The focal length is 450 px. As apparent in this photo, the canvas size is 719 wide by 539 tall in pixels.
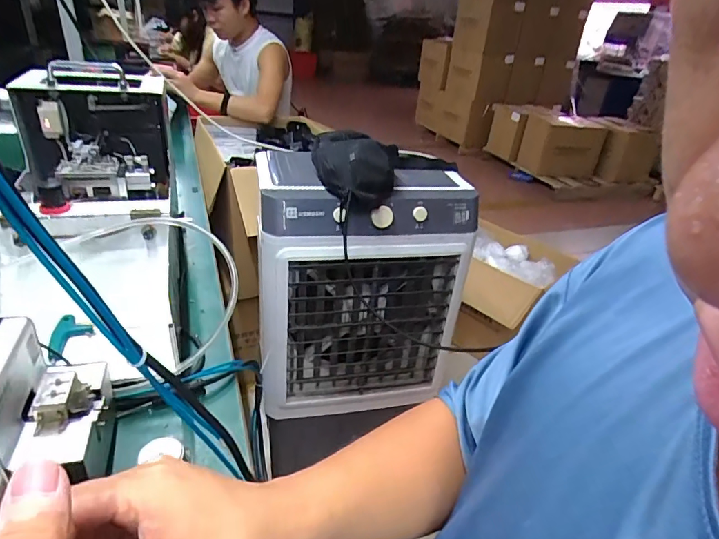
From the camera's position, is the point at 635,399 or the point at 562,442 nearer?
the point at 635,399

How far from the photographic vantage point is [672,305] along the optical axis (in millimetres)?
239

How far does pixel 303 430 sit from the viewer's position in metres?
1.00

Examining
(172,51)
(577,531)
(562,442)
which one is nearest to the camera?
(577,531)

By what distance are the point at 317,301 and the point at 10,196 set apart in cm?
64.0

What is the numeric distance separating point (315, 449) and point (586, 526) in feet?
2.86

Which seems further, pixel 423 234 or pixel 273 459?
pixel 273 459

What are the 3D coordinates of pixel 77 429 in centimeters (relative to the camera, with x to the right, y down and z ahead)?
(-25.3, 14.3, 40.5)

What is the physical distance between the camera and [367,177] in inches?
30.13

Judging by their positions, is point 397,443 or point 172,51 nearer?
point 397,443

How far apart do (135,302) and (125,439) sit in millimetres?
218

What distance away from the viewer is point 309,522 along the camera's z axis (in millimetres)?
294

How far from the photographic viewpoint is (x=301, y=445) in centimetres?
99.9

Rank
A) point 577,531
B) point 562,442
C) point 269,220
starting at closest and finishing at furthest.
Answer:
point 577,531, point 562,442, point 269,220

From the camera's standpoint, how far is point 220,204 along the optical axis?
1080 millimetres

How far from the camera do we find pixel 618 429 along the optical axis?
0.711 feet

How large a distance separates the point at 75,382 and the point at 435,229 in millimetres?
598

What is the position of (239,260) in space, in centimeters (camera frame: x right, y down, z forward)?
(-31.5, -2.4, 118.8)

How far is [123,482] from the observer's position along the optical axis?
254 millimetres

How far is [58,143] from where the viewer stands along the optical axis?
0.68m

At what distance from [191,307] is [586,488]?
60.4 centimetres

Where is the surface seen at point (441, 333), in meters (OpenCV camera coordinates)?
(0.170, 0.134, 0.937)

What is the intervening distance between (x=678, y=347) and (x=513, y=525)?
0.13 metres
